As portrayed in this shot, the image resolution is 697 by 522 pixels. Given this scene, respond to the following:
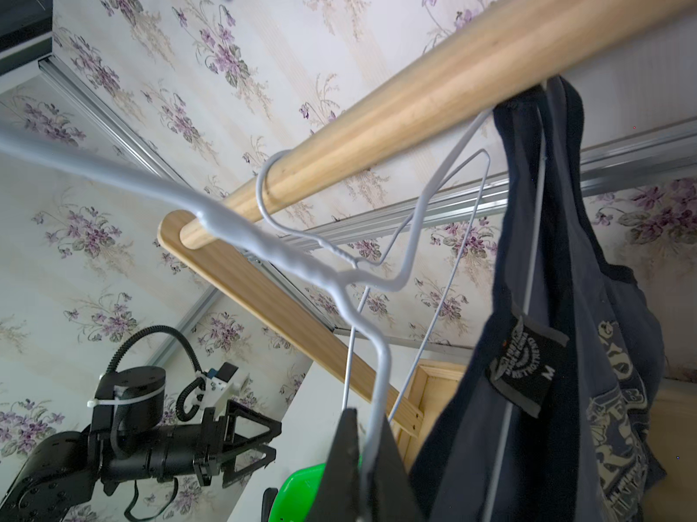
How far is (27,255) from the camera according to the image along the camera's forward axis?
630mm

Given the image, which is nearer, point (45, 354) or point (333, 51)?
point (333, 51)

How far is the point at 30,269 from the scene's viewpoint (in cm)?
63.1

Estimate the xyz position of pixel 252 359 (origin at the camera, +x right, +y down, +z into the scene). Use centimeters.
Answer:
(-29.2, 28.3, 91.7)

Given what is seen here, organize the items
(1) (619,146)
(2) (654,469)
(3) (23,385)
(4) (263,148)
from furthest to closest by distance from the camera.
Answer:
(3) (23,385) > (4) (263,148) > (2) (654,469) > (1) (619,146)

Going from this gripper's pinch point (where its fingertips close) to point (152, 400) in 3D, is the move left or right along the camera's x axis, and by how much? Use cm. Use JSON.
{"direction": "left", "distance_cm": 25.5}

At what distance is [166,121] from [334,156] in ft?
2.152

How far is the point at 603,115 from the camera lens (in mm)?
266

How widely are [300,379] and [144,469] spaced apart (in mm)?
655

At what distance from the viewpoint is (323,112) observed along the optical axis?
43.7 cm

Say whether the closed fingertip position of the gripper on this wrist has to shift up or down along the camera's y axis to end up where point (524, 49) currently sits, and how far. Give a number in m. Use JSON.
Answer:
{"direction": "up", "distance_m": 0.112}

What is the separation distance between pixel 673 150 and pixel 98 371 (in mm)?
1006

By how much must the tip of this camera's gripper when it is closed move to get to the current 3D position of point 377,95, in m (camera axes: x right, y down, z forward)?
(0.008, -0.118, 0.033)

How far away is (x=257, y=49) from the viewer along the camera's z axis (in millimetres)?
418

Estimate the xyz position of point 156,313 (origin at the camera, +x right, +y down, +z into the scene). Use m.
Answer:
(-0.485, 0.125, 0.767)

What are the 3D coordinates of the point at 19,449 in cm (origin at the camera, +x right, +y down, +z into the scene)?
(-64.4, 34.6, 61.0)

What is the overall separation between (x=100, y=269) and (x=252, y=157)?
445mm

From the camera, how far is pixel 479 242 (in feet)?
1.513

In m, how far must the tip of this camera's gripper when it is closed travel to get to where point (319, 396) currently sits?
0.842

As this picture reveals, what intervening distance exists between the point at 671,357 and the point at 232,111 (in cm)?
80.0

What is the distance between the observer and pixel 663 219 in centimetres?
30.0

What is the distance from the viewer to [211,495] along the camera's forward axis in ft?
2.695

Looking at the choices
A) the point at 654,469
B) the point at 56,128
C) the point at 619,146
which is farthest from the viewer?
the point at 56,128

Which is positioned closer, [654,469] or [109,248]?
[654,469]

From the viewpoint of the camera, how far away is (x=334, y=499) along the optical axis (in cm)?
6.3

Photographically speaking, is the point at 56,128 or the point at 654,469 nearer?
the point at 654,469

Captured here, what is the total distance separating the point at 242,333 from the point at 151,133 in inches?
21.27
